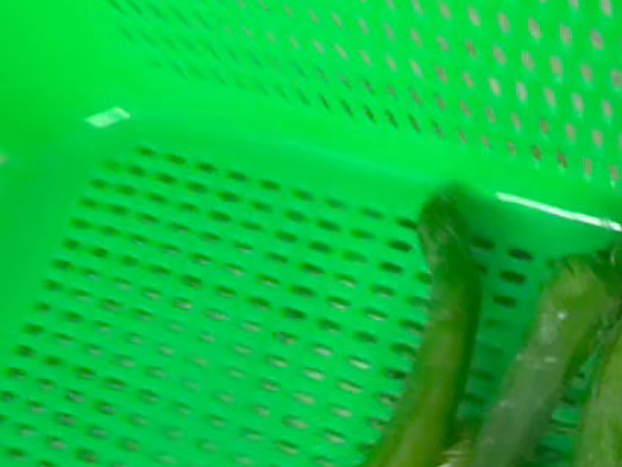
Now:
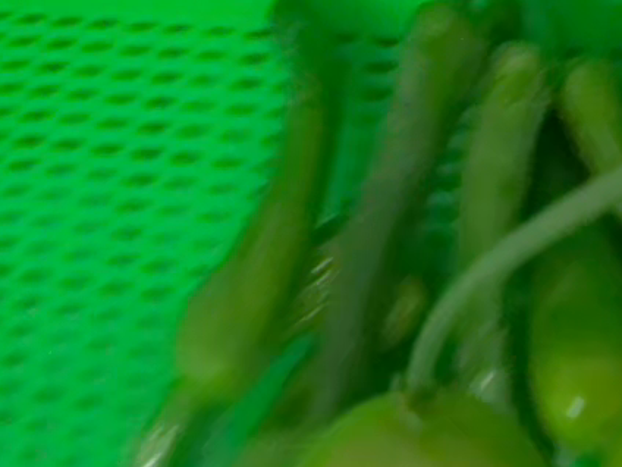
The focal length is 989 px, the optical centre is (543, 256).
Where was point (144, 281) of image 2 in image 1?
[275, 431]
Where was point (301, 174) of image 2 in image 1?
[439, 386]
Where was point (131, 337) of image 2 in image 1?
out of view
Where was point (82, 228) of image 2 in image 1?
[226, 370]
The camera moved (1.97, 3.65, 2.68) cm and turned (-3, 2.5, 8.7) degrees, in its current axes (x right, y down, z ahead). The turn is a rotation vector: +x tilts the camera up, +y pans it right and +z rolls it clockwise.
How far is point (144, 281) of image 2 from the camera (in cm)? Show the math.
Match in image 1: (275, 431)
Lens distortion: small, but non-square pixels can throw off triangulation
Depth ≈ 24.3 cm
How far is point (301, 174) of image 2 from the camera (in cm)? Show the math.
Match in image 1: (439, 386)
Lens distortion: small, but non-square pixels can throw off triangulation
Depth ≈ 20.5 cm
